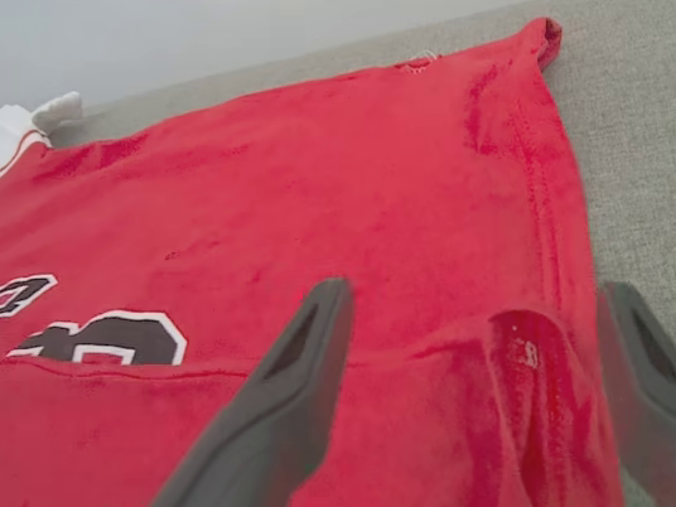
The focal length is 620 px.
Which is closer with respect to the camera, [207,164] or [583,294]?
[583,294]

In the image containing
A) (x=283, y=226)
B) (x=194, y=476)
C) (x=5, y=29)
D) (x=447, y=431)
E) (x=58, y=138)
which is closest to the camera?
(x=194, y=476)

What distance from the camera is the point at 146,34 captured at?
551mm

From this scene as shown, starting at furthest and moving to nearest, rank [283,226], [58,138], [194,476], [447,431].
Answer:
1. [58,138]
2. [283,226]
3. [447,431]
4. [194,476]

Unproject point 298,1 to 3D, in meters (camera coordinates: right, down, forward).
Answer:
(-0.033, -0.206, 0.505)

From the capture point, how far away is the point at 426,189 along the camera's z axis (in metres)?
0.228

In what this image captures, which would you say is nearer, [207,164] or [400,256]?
[400,256]

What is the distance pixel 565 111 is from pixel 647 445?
18.6 centimetres

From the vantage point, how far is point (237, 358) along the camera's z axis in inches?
8.54

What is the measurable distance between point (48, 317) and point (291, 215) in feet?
0.345

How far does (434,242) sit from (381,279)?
0.071ft

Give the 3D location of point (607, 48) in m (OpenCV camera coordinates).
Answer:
(0.117, -0.090, 0.250)

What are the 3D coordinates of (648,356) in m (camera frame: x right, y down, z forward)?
(0.044, 0.015, 0.083)

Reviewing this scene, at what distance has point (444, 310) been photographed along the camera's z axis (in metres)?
0.194

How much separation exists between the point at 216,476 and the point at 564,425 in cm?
10.7

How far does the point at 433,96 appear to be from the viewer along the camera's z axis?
0.827ft

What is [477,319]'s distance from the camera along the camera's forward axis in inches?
7.03

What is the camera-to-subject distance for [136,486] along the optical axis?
0.678 feet

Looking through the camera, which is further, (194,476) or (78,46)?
(78,46)

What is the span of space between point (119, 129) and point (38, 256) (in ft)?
0.316

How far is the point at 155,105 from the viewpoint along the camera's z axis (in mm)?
383

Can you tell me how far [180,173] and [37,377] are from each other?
0.105 m

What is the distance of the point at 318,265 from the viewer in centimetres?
22.9
